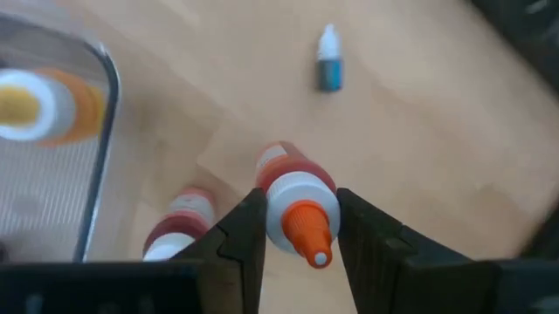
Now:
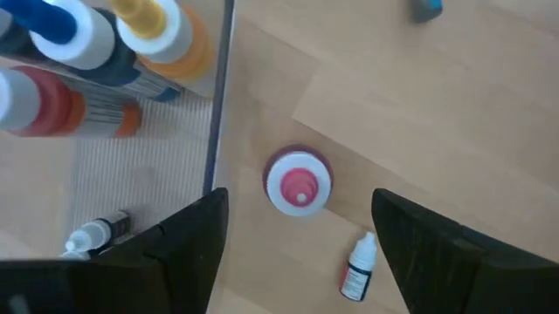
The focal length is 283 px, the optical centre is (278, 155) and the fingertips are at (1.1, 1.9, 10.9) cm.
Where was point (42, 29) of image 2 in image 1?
out of view
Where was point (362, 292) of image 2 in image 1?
out of view
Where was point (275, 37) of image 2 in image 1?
[186, 81]
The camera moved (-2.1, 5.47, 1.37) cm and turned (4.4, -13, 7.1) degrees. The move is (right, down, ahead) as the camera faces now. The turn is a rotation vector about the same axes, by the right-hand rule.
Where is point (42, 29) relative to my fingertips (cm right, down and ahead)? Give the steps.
Same point in image 1: out of view, so can't triangulate
Estimated depth ≈ 10.8 cm
Right of the camera = (x − centre x) × depth / focal length = (42 − 278) × 10.8 / 283 = -9.0 cm
Down from the camera = (y − centre y) × depth / focal length = (29 − 155) × 10.8 / 283 = -4.8 cm
From the fingertips = (right, down, depth) − fingertips = (-9.0, -4.8, 10.8) − (1.1, 1.9, 10.9) = (-10.1, -6.7, -0.1) cm
Is that point where the fingertips would close? no
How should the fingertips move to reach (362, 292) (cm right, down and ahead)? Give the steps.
Same point in image 1: out of view, so can't triangulate
Estimated depth ≈ 20.1 cm
Right of the camera ≈ 6.1 cm
Down from the camera ≈ 9.9 cm
From the fingertips = (right, down, depth) − fingertips = (6.1, 9.9, 20.1) − (1.1, 1.9, 10.9) = (5.0, 8.0, 9.2) cm
Is that point where the fingertips would close? no
